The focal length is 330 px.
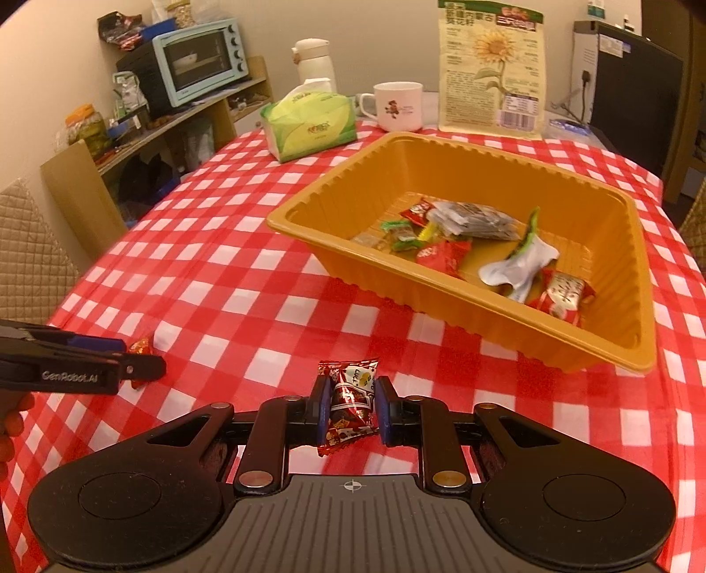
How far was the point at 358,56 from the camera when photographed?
1002 millimetres

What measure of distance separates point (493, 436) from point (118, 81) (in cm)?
139.3

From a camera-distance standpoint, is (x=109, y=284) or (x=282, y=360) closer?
(x=282, y=360)

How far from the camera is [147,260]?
35.3 cm

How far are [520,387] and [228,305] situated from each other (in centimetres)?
24.1

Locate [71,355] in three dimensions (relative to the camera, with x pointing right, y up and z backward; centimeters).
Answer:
(-15.0, -2.7, -12.7)

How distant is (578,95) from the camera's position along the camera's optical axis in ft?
2.27

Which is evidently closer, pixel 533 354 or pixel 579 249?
pixel 533 354

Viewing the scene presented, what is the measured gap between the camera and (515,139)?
1.503 feet

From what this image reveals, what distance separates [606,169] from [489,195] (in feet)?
0.98

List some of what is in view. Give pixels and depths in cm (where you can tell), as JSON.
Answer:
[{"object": "toaster oven", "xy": [198, 66], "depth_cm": 90.2}, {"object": "dark red snack packet", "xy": [350, 399], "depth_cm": 13.0}, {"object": "orange tray", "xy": [485, 318]}, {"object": "candy", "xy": [141, 347]}]

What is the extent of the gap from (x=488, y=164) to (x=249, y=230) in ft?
0.88

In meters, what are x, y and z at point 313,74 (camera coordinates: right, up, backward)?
(-0.072, 0.419, -0.492)

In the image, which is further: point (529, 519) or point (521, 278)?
point (521, 278)

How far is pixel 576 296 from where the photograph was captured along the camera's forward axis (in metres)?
0.20

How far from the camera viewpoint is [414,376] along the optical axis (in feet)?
0.68

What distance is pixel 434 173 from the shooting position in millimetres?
331

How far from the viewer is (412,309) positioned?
0.808 feet
